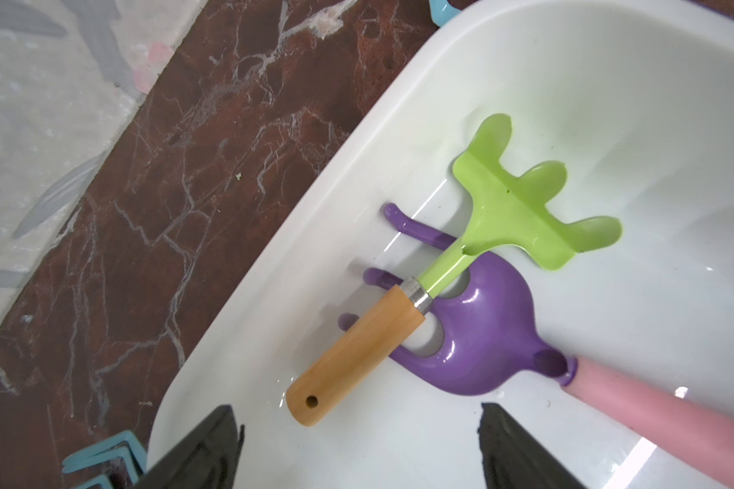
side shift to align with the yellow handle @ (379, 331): 1.1cm right
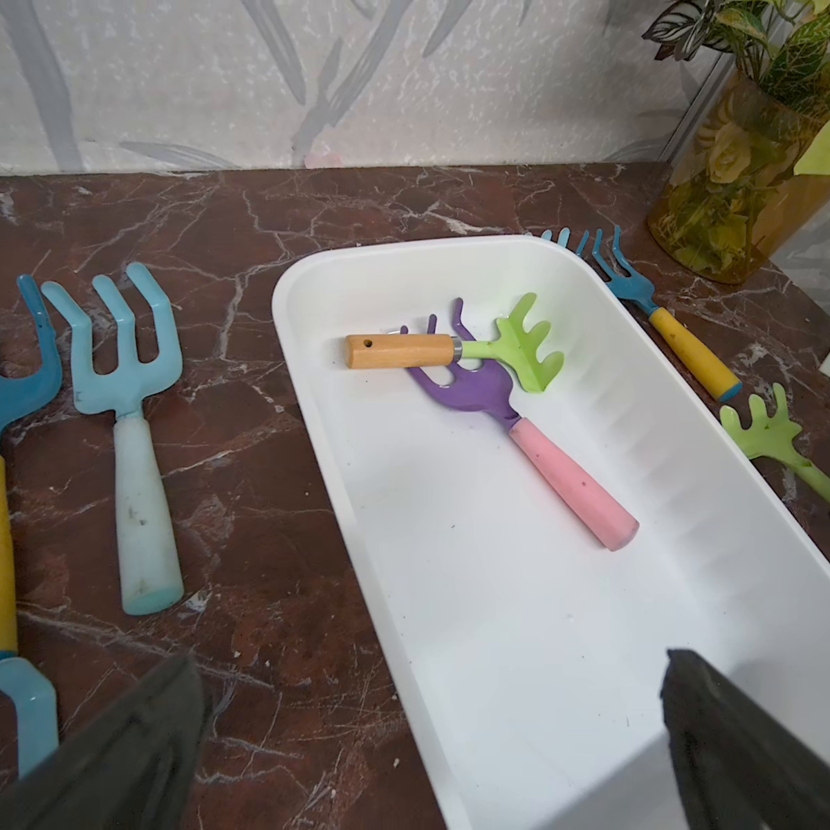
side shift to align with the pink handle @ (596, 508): 10.7cm right
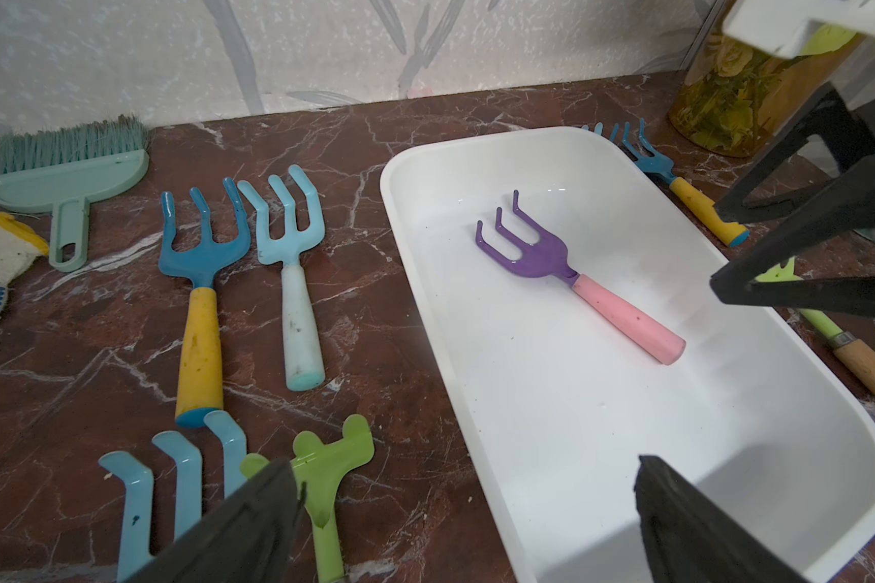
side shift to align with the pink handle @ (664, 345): 16.6cm right
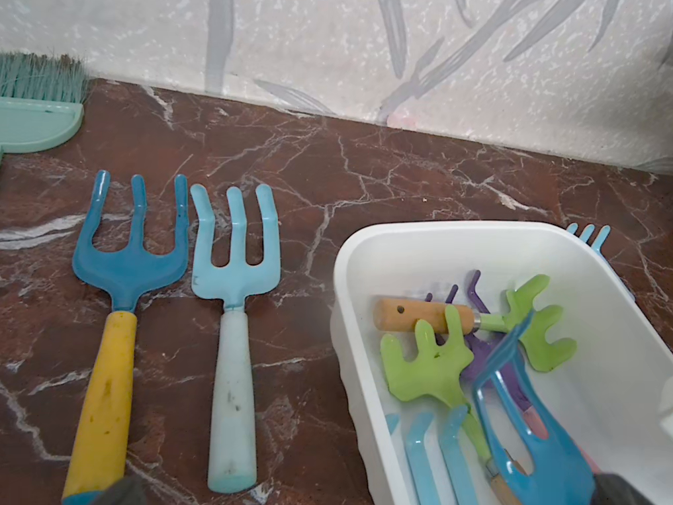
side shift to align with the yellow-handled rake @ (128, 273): 16.0cm left
